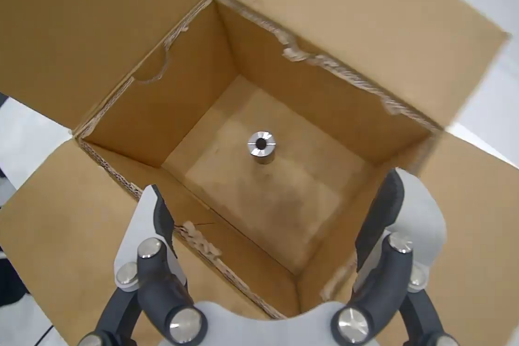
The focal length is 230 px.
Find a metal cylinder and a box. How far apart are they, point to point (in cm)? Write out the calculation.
Metal cylinder: at (260, 144), depth ≈ 33.6 cm
Box: at (316, 42), depth ≈ 24.0 cm
Gap across the image ≈ 12.6 cm
Depth gap = 33.6 − 24.0 = 9.6 cm
Straight-line distance = √(gap across the image² + depth gap²) = √(12.6² + 9.6²) = 15.8 cm
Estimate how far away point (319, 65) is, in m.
0.244
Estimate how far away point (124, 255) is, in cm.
8.3
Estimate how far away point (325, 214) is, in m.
0.346
